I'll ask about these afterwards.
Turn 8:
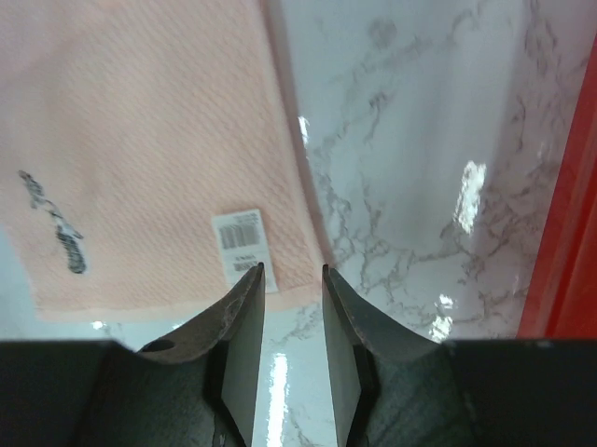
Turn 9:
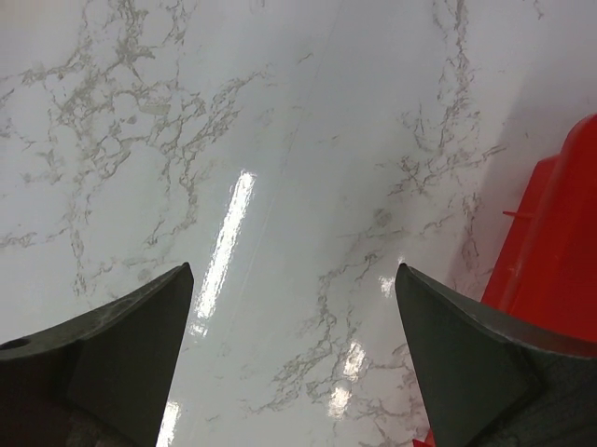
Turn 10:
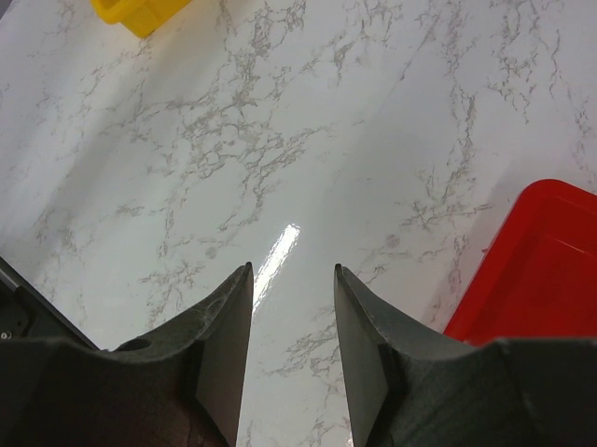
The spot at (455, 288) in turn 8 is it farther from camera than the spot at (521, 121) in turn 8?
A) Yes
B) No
A
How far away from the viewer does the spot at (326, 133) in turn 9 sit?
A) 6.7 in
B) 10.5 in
B
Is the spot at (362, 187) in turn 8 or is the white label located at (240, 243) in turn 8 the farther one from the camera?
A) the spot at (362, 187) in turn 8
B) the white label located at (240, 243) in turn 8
B
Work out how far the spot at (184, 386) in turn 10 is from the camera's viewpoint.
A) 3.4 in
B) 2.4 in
B
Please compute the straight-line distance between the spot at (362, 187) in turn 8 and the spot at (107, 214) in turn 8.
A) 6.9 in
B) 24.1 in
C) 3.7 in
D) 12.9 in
A
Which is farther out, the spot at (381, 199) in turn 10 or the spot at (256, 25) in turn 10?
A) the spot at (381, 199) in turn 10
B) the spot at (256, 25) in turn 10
B
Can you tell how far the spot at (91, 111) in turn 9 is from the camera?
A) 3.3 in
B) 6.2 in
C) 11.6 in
C
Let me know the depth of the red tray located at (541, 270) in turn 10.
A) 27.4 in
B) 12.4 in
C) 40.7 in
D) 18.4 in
B
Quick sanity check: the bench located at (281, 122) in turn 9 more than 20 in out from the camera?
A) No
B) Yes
A
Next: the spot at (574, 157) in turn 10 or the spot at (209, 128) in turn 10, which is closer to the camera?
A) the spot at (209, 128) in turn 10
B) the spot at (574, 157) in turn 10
B
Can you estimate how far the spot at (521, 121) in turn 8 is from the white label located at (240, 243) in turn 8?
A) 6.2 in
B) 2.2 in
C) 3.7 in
A
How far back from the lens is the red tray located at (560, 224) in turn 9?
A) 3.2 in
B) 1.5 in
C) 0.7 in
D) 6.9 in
D
